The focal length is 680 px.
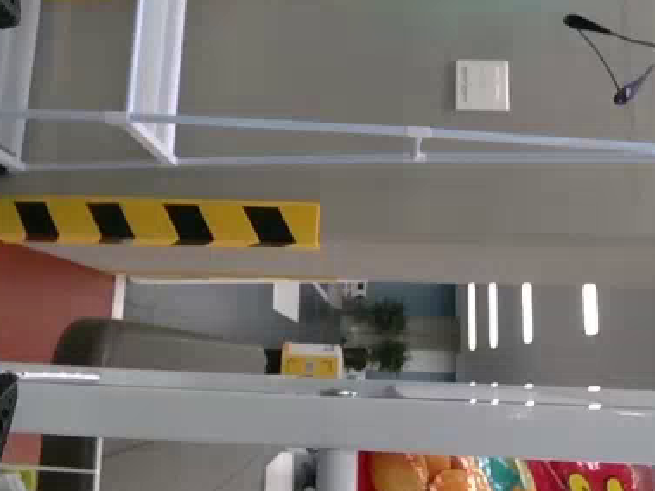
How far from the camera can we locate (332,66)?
1.646 meters

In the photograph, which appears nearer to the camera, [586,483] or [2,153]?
[586,483]

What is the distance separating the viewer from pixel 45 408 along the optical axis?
0.960 ft

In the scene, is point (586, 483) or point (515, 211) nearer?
point (586, 483)

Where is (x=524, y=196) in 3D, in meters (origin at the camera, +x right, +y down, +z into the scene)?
(0.444, -0.113, 1.557)

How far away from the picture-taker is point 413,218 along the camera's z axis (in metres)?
1.572

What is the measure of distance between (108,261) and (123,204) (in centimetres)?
37.5

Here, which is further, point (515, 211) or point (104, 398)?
point (515, 211)

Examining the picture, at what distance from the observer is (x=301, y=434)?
0.290m

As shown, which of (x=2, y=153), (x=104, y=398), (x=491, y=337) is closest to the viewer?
(x=104, y=398)

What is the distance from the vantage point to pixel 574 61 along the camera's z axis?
1.555 metres

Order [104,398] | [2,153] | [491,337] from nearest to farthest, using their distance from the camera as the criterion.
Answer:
1. [104,398]
2. [2,153]
3. [491,337]

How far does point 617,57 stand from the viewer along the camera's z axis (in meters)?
1.539

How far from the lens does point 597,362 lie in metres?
5.397

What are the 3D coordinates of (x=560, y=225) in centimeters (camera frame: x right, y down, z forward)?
(52.2, -4.7, 155.4)

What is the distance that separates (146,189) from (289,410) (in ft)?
4.480

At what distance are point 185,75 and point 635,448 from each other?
155.7 cm

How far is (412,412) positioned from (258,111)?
1420 millimetres

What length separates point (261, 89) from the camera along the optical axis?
165.0 centimetres

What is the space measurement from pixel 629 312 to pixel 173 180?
4.130 meters

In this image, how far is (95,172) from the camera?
155.3 cm

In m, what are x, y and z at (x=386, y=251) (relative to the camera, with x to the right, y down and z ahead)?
(0.146, 0.013, 1.728)

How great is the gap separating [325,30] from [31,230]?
85.7 cm
